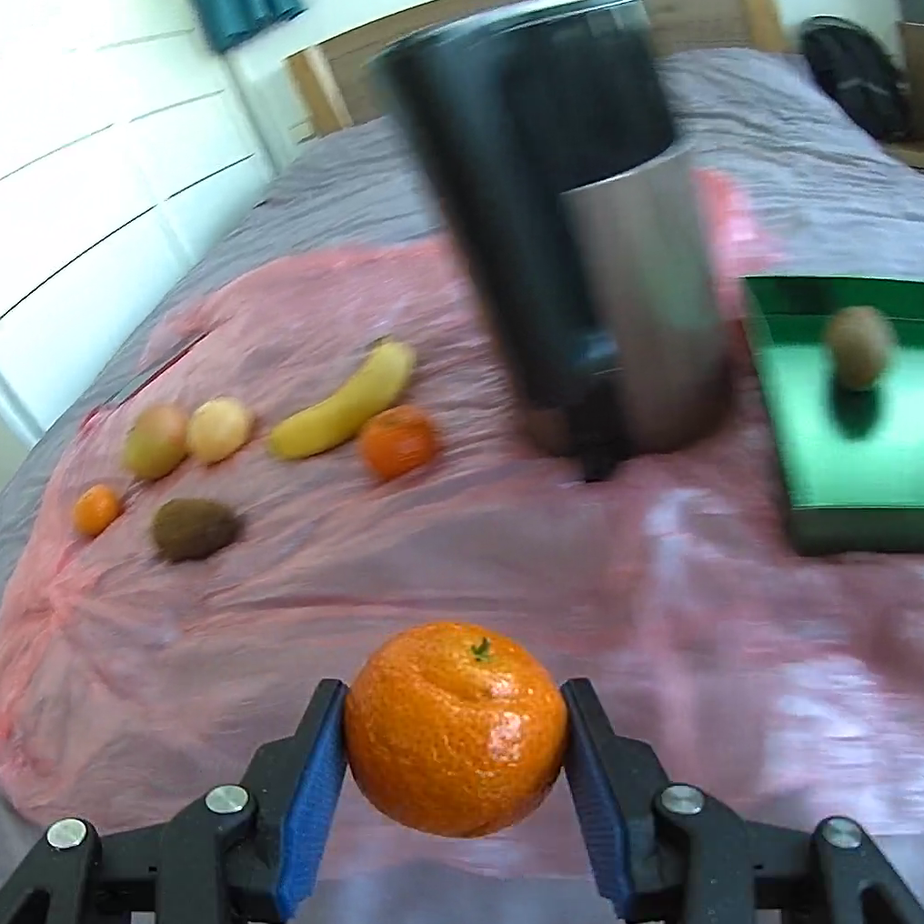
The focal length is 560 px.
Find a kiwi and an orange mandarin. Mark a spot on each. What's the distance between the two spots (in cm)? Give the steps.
Kiwi: at (861, 346), depth ~ 22.7 cm
Orange mandarin: at (456, 728), depth ~ 9.3 cm
Offset across the image ~ 25.8 cm
Depth offset = 22.7 - 9.3 = 13.4 cm
Distance = sqrt(offset across the image**2 + depth offset**2) = sqrt(25.8**2 + 13.4**2) = 29.1 cm
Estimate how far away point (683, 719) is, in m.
0.16
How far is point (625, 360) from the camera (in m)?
0.24
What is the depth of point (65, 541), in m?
0.42
